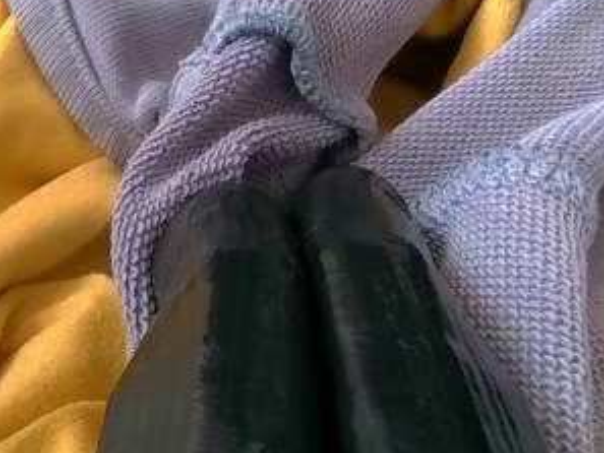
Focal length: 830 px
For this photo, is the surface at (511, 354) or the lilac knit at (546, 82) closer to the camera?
surface at (511, 354)
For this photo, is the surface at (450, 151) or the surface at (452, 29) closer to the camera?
surface at (450, 151)
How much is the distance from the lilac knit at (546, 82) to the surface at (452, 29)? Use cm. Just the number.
2.2
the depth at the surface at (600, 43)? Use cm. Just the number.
10.8
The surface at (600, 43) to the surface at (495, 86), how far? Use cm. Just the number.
1.6
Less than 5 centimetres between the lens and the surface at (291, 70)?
no
